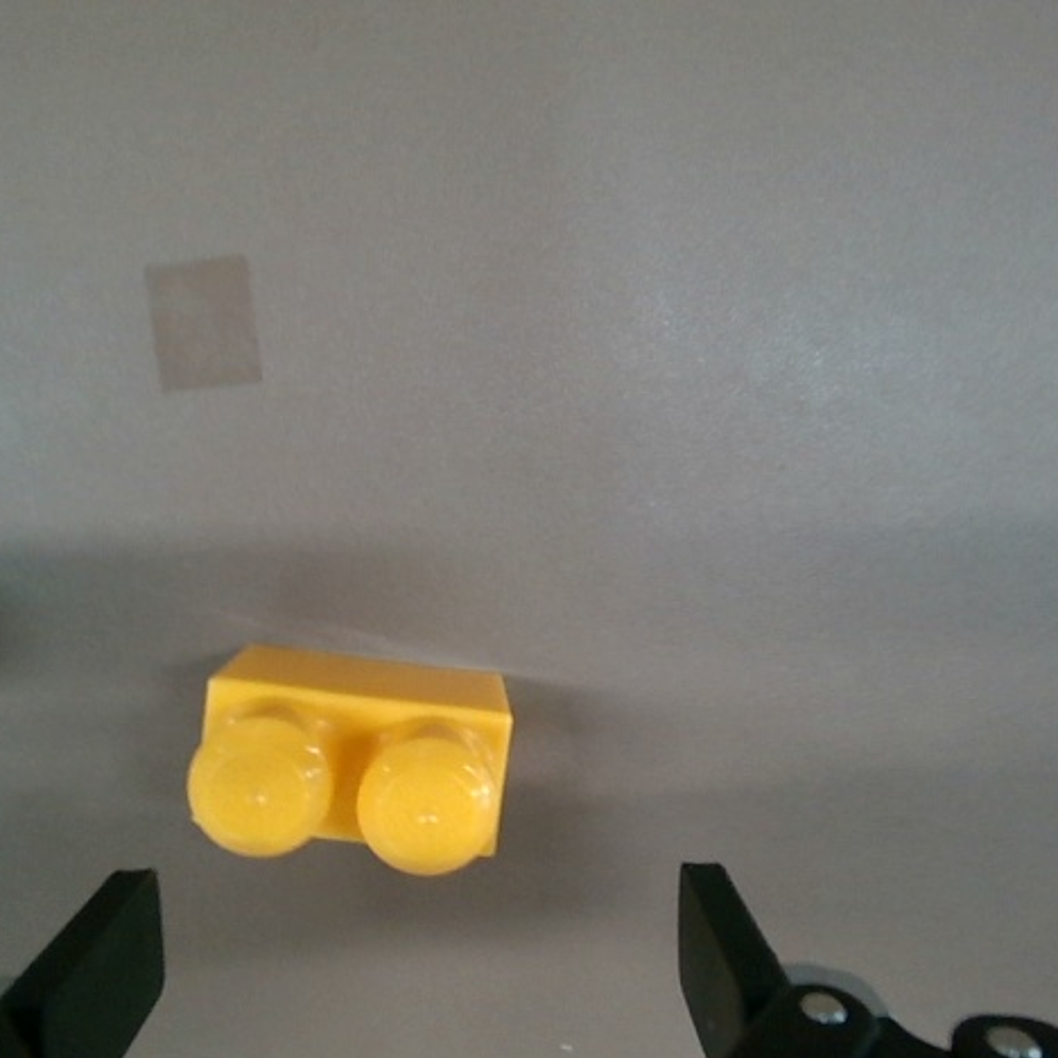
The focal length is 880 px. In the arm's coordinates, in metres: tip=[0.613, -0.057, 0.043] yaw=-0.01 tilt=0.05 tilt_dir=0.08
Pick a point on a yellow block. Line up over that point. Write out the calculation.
Yellow block: pixel (356, 781)
Going straight down, the gripper lands at: (424, 879)
Offset right in the picture ≈ -0.014 m
Offset up in the picture ≈ 0.015 m
Picture right, in the arm's axes = (cos(yaw), sin(yaw)) = (cos(-0.01), sin(-0.01)) = (1.000, -0.010)
Picture up, in the arm's axes = (-sin(yaw), cos(yaw)) = (0.010, 1.000)
Move = offset right × picture right + offset up × picture up = -0.014 × (1.000, -0.010) + 0.015 × (0.010, 1.000) = (-0.014, 0.015) m
Goal = tip + move = (0.613, -0.057) + (-0.014, 0.015) = (0.599, -0.042) m
Distance to move = √((-0.014)² + 0.015²) = 0.021 m
Lined up before the move (within 0.02 m)? 0.021 ≥ 0.02, so no
